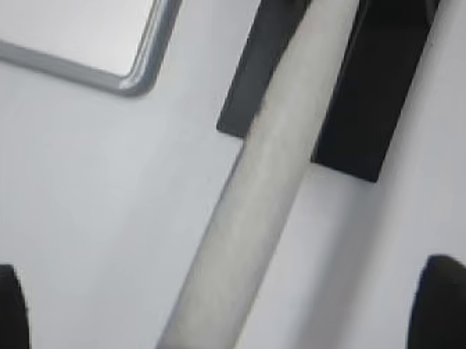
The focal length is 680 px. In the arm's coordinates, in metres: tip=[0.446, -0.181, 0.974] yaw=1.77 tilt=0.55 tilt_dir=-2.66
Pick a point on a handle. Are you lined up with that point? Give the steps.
Handle: pixel (247, 223)
Where the gripper would land: (250, 293)
Error right in the picture ≈ 0.000 m
Error up in the picture ≈ 0.018 m
Picture right, in the arm's axes = (cos(yaw), sin(yaw)) = (cos(1.77), sin(1.77)) = (-0.198, 0.980)
Picture up, in the arm's axes = (-sin(yaw), cos(yaw)) = (-0.980, -0.198)
Move = error right × picture right + error up × picture up = 0.000 × (-0.198, 0.980) + 0.018 × (-0.980, -0.198) = (-0.018, -0.004) m
Target = tip + move = (0.446, -0.181) + (-0.018, -0.004) = (0.428, -0.185) m
Length of the move = √((-0.018)² + (-0.004)²) = 0.018 m
Lined up (within 0.02 m)? 0.018 < 0.02, so yes
